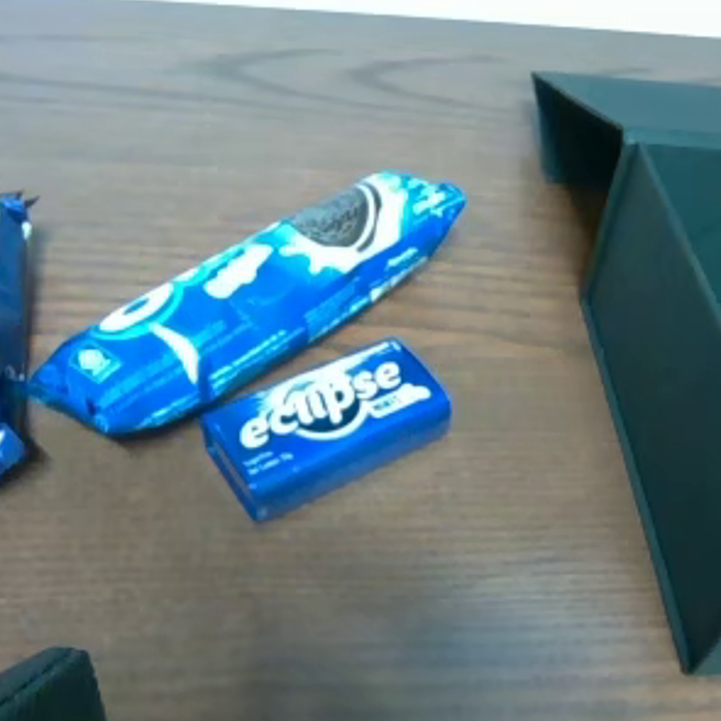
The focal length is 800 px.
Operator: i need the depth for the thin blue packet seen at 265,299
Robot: The depth is 11.1 inches.
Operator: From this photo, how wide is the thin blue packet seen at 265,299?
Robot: 1.7 inches, roughly.
